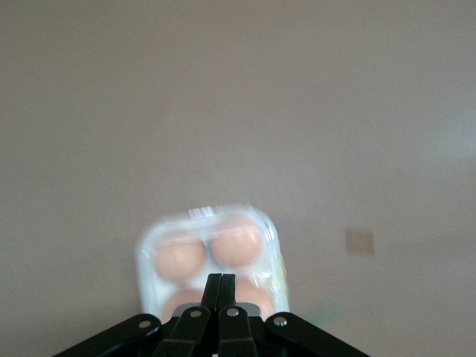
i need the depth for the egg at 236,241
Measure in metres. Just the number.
0.230
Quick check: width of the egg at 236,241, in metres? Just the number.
0.043
